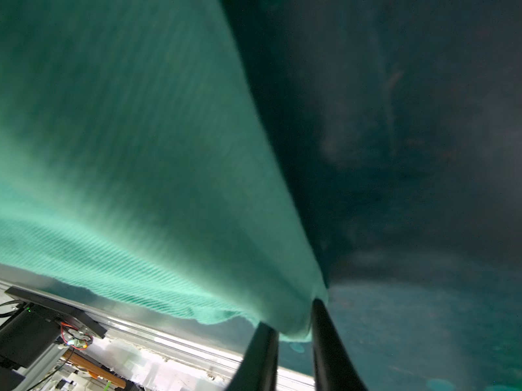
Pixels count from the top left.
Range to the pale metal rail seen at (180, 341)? 0.252 metres.
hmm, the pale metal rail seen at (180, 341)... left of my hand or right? Left.
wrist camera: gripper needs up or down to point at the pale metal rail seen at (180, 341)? Down.
